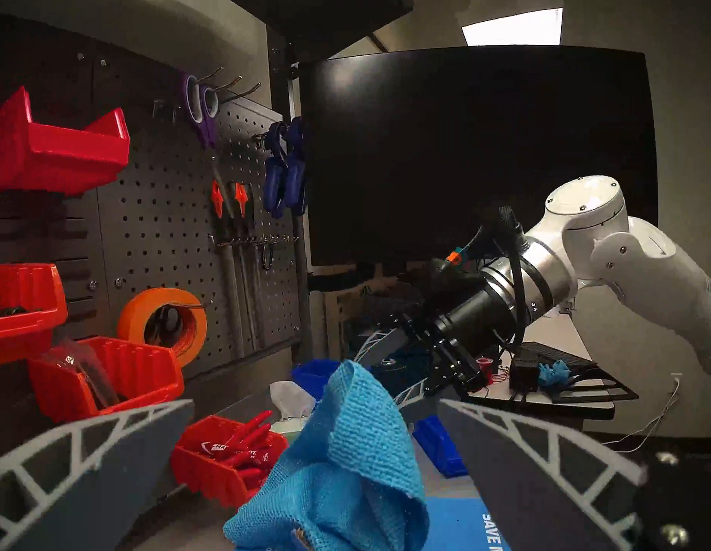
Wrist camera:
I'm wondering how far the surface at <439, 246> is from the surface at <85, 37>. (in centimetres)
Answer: 61.4
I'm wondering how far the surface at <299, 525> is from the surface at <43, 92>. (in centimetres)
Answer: 53.1
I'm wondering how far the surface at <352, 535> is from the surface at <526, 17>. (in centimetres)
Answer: 123.7
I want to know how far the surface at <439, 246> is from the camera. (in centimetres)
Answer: 64.6
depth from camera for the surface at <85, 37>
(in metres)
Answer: 0.412
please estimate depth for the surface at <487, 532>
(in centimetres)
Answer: 19.8
